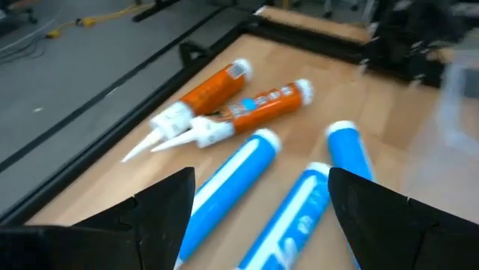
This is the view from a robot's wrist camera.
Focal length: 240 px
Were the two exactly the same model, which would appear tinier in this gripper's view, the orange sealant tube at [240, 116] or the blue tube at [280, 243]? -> the orange sealant tube
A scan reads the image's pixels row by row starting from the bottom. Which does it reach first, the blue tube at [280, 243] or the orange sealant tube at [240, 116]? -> the blue tube
